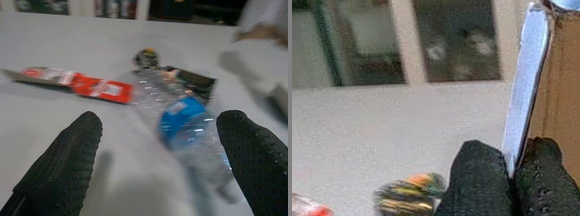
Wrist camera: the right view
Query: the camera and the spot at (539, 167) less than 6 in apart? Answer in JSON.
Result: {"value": true}
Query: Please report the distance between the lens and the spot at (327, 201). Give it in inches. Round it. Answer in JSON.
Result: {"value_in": 17}
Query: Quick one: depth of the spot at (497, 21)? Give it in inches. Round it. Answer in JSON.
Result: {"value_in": 42}
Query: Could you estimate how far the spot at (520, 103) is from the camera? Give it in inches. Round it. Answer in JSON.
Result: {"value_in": 3}
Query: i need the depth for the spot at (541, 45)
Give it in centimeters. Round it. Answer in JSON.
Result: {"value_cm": 8}
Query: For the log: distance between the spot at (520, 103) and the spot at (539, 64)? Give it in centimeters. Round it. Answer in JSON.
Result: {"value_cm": 1}
